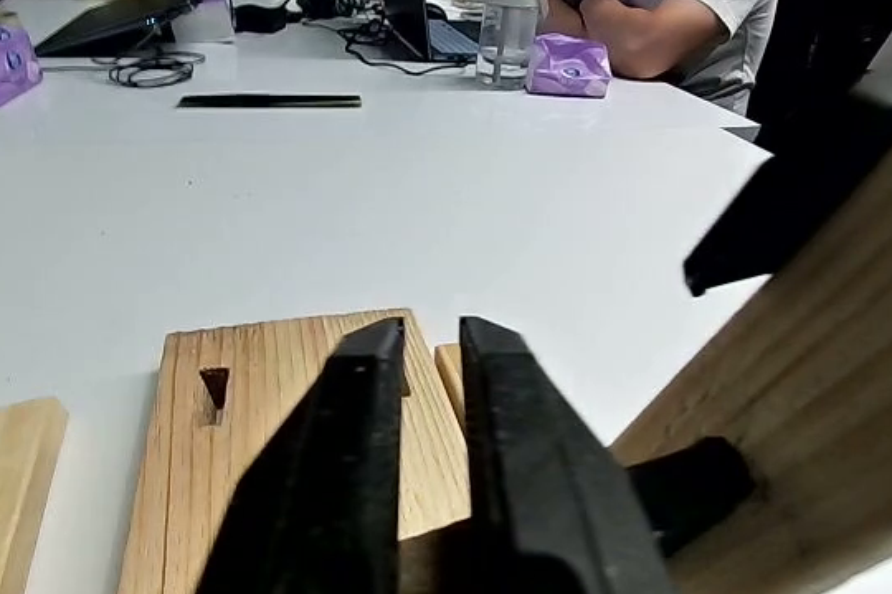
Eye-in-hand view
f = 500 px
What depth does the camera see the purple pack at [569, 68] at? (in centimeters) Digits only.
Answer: 75.1
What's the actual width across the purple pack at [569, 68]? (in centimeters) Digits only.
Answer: 8.5
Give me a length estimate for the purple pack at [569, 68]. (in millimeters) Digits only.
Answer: 123
